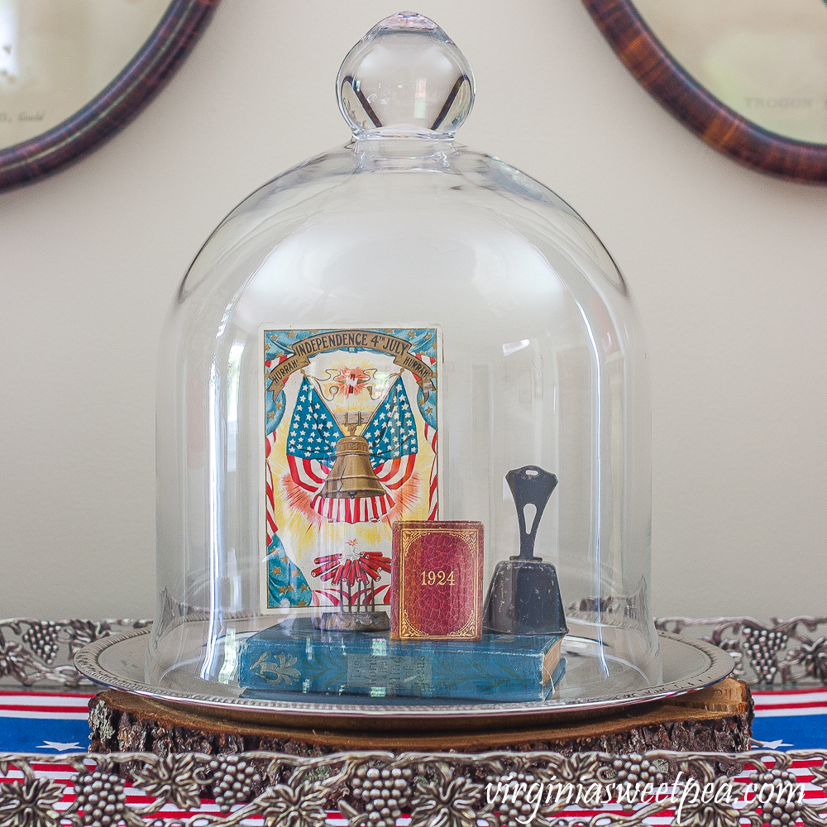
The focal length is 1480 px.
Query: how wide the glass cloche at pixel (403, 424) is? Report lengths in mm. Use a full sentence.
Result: The glass cloche at pixel (403, 424) has a width of 248 millimetres.
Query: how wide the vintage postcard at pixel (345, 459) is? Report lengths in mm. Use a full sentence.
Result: The vintage postcard at pixel (345, 459) has a width of 88 millimetres.
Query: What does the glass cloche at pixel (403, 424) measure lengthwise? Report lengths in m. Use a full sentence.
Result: End to end, the glass cloche at pixel (403, 424) spans about 0.352 metres.
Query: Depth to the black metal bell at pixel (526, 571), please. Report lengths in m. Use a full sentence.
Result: The black metal bell at pixel (526, 571) lies at roughly 0.723 metres from the camera.
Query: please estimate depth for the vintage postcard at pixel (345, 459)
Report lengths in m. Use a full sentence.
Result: The vintage postcard at pixel (345, 459) lies at roughly 0.722 metres from the camera.
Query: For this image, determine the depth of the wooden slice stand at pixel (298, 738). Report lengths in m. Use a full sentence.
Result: Along the camera's viewing axis, the wooden slice stand at pixel (298, 738) is 0.638 metres out.
